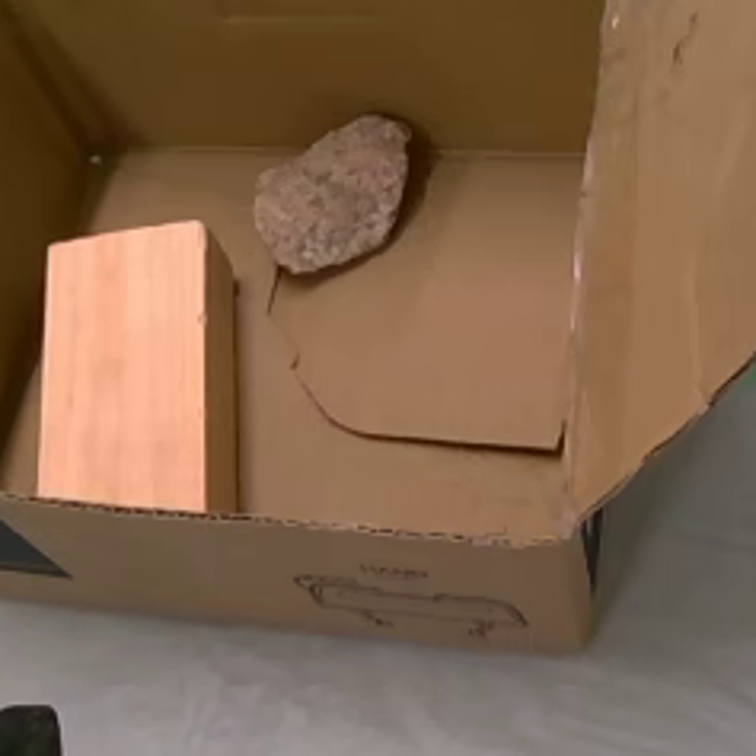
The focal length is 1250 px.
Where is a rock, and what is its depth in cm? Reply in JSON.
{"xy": [330, 205], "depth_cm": 44.9}
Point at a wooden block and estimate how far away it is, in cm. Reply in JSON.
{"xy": [138, 301], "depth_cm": 42.3}
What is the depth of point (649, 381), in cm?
28.0
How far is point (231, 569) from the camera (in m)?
0.362
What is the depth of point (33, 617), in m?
0.434
